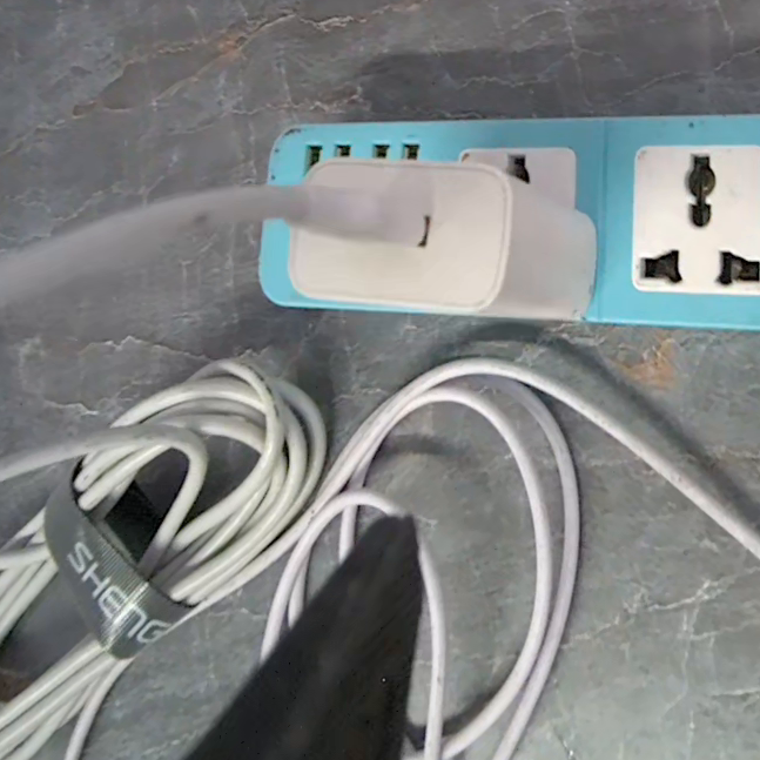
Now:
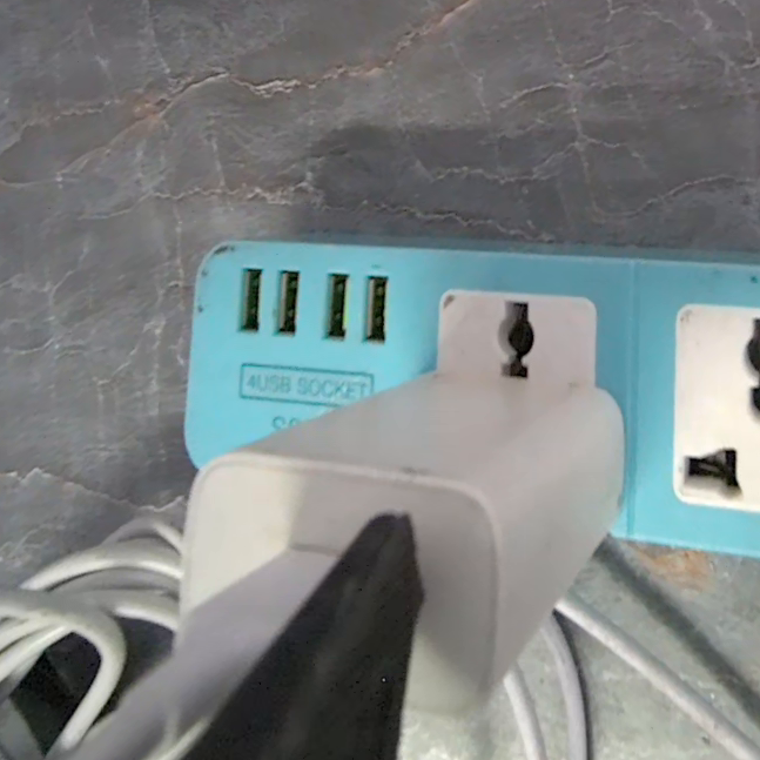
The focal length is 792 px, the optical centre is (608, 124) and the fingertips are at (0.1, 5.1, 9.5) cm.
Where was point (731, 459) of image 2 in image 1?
[675, 258]
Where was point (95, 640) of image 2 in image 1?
[186, 450]
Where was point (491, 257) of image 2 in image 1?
[497, 124]
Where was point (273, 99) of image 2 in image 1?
[331, 32]
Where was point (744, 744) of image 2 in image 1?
[704, 503]
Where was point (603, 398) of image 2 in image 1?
[581, 216]
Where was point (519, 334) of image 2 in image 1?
[518, 173]
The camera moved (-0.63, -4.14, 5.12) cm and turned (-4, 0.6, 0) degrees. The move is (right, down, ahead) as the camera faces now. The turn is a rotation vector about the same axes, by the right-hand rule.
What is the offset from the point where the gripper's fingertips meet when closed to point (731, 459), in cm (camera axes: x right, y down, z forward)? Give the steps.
Same point in image 1: (675, 258)
Lens distortion: small
Without the rotation = (675, 258) rotated by (4, -0.6, 0) degrees = (666, 202)
Disparity in y = 202 − 459 = -257 px
Pixels from centre = 202 − 124 = 78 px
Depth = (focal length × move down − pixels from centre × move ahead) / disparity = (792 × (-4.14) − 78 × 5.12) / (-257) = (-3278.88 − 399.36) / (-257) = -3678.24 / (-257) = 14.3 cm
Right of the camera ≈ 2.2 cm
Down from the camera ≈ 5.7 cm
Offset = (right, down, depth) − fingertips = (2.2, 5.7, 14.3) − (0.1, 5.1, 9.5) = (2.1, 0.6, 4.8) cm
Would closing now pinch that exact spot? no
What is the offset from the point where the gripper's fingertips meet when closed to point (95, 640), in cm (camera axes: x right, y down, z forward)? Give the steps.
Same point in image 1: (186, 450)
Lens distortion: small
Without the rotation = (186, 450) rotated by (4, -0.6, 0) degrees = (186, 389)
Disparity in y = 389 − 640 = -251 px
Pixels from centre = 389 − 124 = 265 px
Depth = (focal length × move down − pixels from centre × move ahead) / disparity = (792 × (-4.14) − 265 × 5.12) / (-251) = (-3278.88 − 1356.8) / (-251) = -4635.68 / (-251) = 18.5 cm
Right of the camera ≈ -12.0 cm
Down from the camera ≈ 11.3 cm
Offset = (right, down, depth) − fingertips = (-12.0, 11.3, 18.5) − (0.1, 5.1, 9.5) = (-12.1, 6.2, 9.0) cm
Would closing now pinch that exact spot? no
